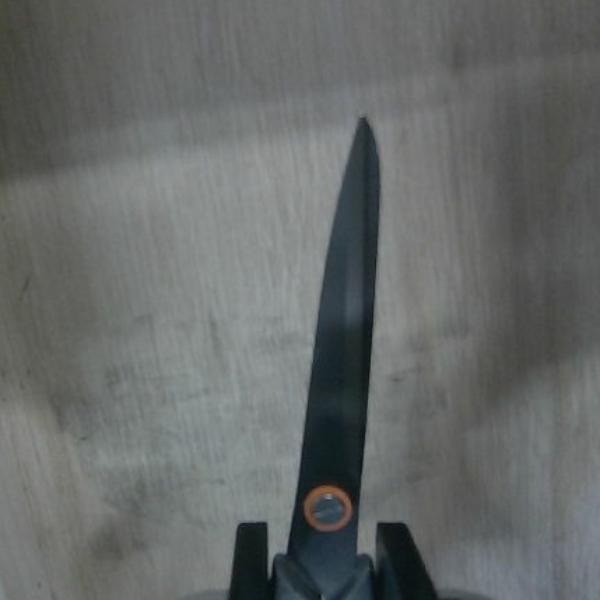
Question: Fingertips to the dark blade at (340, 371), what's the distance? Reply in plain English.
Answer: The gap between the jaw tips and the dark blade at (340, 371) is about 5.3 centimetres.

